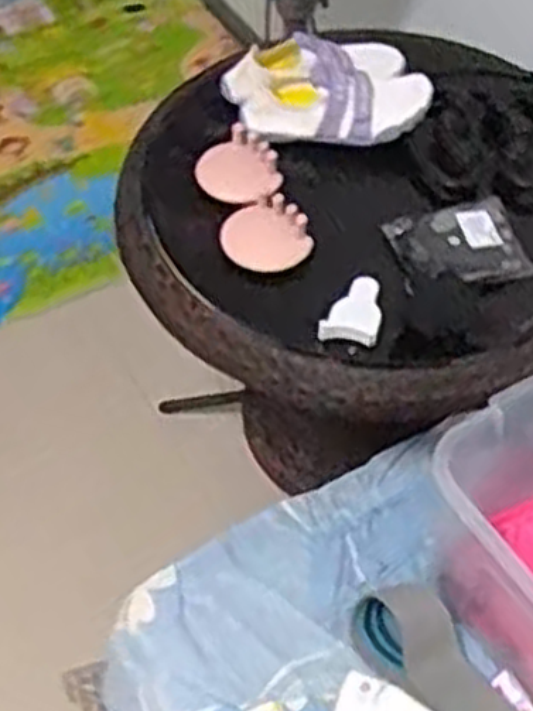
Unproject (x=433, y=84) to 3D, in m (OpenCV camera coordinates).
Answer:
(0.210, -0.342, 1.293)

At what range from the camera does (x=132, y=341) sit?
6.056 feet

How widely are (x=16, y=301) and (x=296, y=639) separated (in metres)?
0.956

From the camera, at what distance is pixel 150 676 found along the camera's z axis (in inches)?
43.69

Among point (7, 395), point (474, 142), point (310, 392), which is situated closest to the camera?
point (310, 392)

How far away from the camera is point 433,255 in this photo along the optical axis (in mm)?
1148

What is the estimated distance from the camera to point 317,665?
3.661 ft

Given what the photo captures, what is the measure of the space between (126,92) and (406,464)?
3.981 feet

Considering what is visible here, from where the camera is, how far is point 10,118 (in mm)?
2108

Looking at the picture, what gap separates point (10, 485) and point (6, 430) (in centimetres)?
9.0

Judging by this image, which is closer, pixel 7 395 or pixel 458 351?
pixel 458 351

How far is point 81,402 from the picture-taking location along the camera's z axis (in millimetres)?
1823

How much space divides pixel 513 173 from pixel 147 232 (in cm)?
44.4

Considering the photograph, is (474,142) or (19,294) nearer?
(474,142)

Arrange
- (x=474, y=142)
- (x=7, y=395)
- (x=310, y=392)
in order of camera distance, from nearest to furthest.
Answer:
1. (x=310, y=392)
2. (x=474, y=142)
3. (x=7, y=395)

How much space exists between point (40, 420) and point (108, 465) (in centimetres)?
13.5

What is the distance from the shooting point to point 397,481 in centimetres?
127.2

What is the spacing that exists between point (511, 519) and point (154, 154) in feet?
2.024

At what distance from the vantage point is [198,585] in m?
1.178

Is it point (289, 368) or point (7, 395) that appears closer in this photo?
point (289, 368)

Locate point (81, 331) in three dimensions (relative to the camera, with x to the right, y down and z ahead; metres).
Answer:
(-0.314, -0.044, 1.854)

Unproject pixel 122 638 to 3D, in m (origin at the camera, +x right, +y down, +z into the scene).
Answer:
(-0.146, 0.291, 1.139)

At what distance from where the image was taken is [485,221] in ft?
3.868
